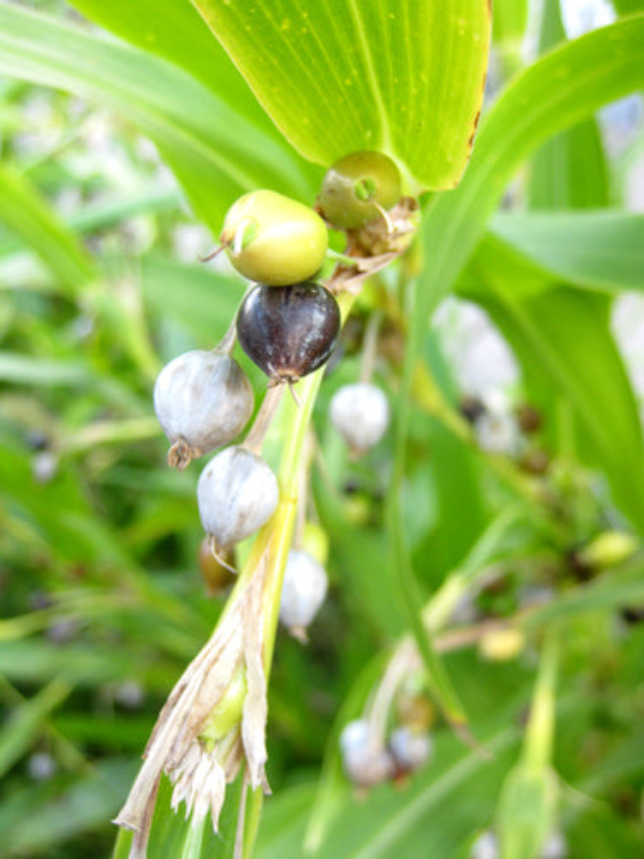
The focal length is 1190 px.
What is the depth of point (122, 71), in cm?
14.0
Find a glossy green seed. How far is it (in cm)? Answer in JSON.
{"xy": [273, 239], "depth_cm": 9.5}
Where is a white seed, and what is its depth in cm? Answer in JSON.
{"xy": [201, 404], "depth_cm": 10.3}
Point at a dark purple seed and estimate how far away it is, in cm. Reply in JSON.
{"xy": [289, 328], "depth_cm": 9.9}
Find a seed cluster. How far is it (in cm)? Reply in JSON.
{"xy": [251, 488], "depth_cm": 10.1}
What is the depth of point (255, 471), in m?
0.10
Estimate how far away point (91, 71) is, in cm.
13.7
